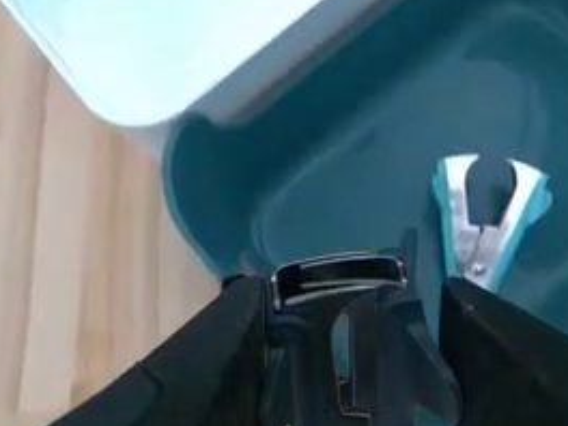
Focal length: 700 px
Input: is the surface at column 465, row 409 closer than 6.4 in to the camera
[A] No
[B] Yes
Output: B
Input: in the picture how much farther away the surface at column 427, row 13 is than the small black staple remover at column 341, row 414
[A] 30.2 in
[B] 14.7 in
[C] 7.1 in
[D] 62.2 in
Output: C
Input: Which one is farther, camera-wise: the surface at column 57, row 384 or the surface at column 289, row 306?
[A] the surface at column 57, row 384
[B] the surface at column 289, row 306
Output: A
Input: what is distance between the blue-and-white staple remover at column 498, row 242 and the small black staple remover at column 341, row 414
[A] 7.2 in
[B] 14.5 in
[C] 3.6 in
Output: A
